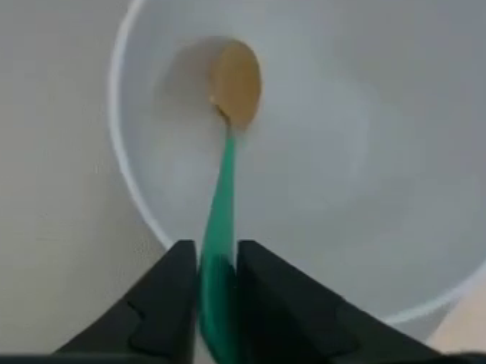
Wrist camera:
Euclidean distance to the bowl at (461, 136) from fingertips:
138 millimeters.
